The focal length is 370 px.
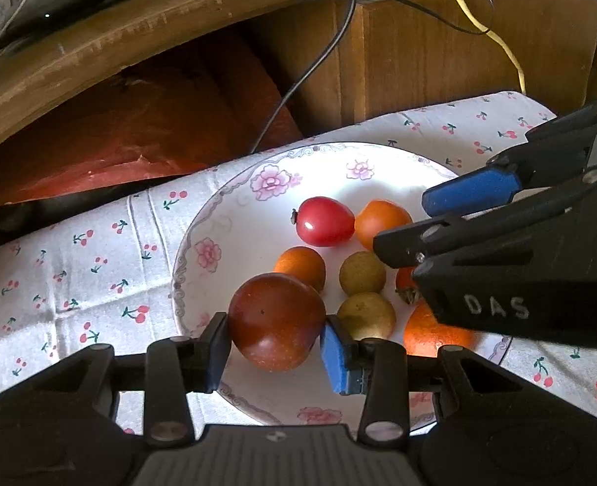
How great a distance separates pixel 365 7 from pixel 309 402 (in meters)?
0.24

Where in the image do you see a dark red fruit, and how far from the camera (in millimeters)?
[277, 321], 134 millimeters

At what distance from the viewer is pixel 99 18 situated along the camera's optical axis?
17.7 centimetres

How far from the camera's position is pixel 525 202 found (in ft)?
0.29

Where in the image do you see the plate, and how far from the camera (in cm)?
(224,235), 21.6 cm

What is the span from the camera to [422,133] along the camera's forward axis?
0.27 metres

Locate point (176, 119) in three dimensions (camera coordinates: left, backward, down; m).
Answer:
(0.098, -0.274, -0.100)

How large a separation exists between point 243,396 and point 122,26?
188 mm

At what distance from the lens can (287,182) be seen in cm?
23.8

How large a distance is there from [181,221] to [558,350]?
0.837 feet

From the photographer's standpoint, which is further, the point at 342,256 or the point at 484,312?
the point at 342,256

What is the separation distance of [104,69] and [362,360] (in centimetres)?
17.8

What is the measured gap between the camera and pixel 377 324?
166mm

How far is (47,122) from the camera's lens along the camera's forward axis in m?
0.25

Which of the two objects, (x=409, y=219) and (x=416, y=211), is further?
(x=416, y=211)

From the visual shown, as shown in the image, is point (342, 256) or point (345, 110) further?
point (345, 110)

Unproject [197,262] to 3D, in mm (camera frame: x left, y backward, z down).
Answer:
(56, -198, 11)

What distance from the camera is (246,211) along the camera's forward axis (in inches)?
8.90

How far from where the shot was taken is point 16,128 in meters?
0.14
